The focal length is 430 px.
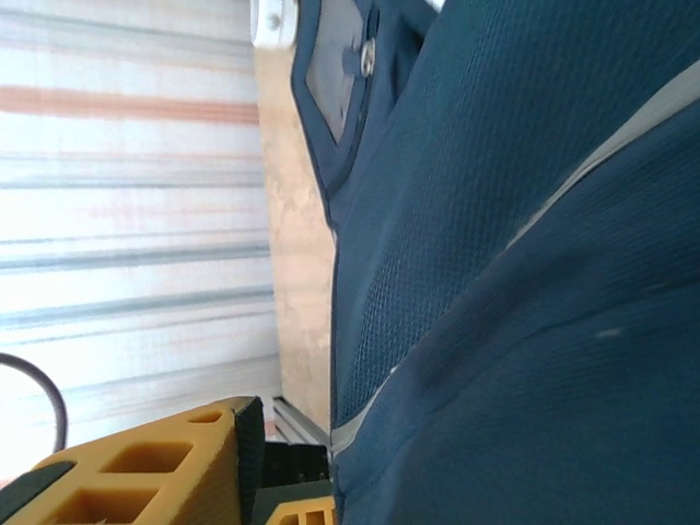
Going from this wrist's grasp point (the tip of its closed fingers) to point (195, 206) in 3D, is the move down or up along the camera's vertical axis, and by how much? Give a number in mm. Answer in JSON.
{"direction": "up", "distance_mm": 120}

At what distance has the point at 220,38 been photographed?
0.668m

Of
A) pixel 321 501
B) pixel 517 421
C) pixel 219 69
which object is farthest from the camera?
pixel 219 69

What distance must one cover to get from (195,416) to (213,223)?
2.038 feet

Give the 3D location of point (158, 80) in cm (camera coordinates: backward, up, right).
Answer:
(-63.1, 26.9, -28.9)

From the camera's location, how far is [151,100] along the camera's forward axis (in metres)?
0.627

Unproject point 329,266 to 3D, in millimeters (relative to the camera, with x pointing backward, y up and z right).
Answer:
(-453, -5, -23)

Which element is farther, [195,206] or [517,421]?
[195,206]

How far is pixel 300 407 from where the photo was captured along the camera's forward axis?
590 mm

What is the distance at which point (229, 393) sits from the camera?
675 mm

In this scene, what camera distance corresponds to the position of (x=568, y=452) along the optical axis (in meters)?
0.070

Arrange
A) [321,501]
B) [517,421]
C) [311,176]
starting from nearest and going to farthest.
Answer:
1. [517,421]
2. [321,501]
3. [311,176]

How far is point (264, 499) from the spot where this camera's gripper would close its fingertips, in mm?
110

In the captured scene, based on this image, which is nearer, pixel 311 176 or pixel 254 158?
pixel 311 176

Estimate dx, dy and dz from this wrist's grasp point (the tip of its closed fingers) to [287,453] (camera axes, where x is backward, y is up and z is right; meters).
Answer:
(-0.120, -0.061, -0.034)

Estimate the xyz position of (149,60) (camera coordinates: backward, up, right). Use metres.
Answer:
(-0.625, 0.296, -0.299)

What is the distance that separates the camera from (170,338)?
0.638m

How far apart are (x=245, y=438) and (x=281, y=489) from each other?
0.377ft

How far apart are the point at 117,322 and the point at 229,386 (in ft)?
0.630

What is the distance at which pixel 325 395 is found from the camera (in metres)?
0.496

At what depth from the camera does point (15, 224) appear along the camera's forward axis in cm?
55.5

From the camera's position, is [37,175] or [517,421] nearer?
[517,421]

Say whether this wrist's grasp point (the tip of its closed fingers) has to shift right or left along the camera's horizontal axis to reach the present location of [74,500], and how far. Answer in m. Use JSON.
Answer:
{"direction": "left", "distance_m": 0.038}

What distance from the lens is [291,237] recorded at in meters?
0.563

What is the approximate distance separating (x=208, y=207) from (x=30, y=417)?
374 mm

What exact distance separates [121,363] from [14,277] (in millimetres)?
178
